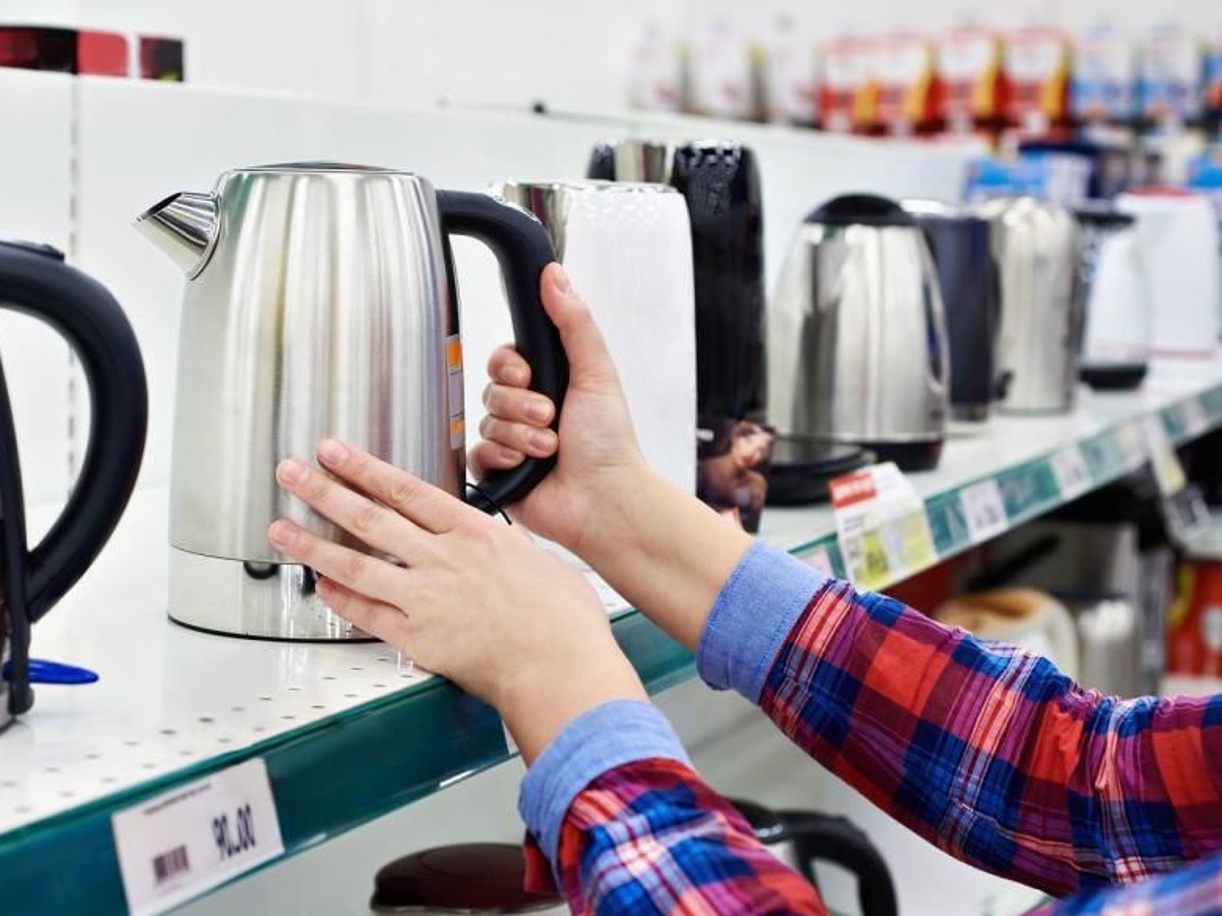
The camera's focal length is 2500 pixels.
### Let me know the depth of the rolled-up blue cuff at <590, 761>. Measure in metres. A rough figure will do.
1.21 metres

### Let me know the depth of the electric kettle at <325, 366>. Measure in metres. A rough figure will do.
1.30 metres

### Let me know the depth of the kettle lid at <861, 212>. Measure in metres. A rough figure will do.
2.15 metres

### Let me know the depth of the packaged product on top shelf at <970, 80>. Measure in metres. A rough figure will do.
4.61 metres

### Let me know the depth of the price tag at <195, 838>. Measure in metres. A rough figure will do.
1.12 metres

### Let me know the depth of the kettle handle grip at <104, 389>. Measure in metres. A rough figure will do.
1.20 metres

